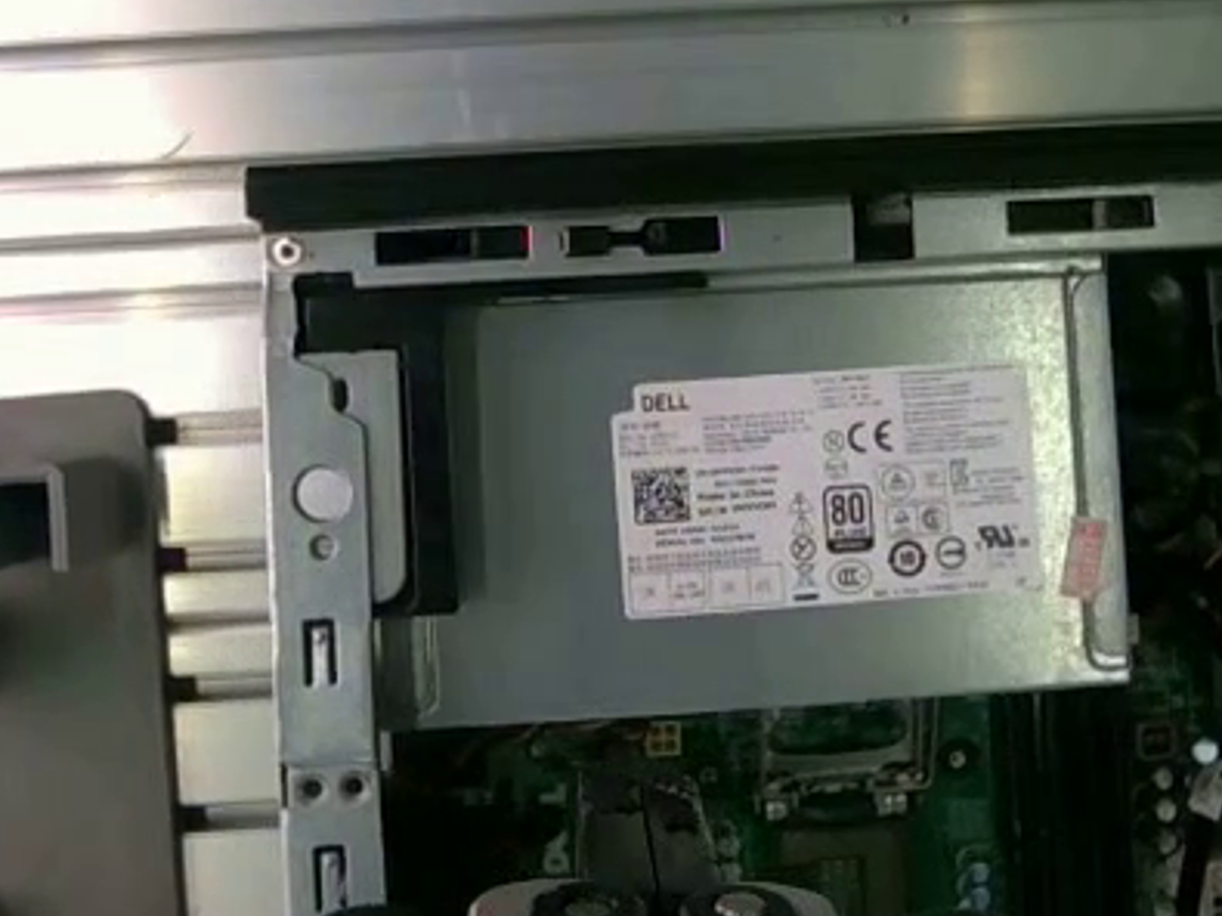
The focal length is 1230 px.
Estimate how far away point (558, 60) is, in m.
0.384
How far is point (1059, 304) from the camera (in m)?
0.225
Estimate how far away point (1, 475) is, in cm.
33.2
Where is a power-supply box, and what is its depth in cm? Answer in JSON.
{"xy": [818, 493], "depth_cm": 22.3}
